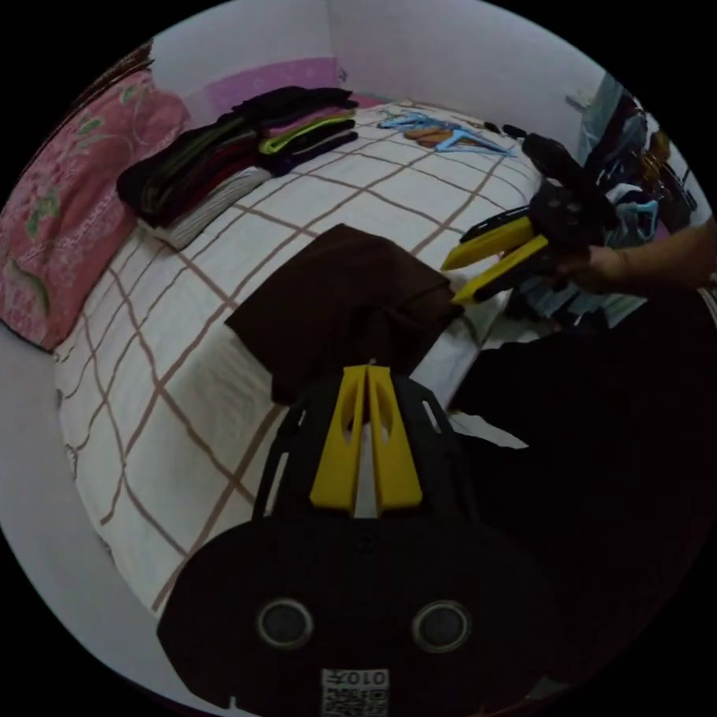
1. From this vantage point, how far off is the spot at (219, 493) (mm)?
About 268 mm.
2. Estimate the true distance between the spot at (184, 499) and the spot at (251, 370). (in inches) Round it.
About 11 in.
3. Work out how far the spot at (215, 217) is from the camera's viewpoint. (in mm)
About 500 mm.
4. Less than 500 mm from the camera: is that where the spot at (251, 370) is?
Yes.
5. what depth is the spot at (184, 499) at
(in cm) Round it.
About 26 cm.
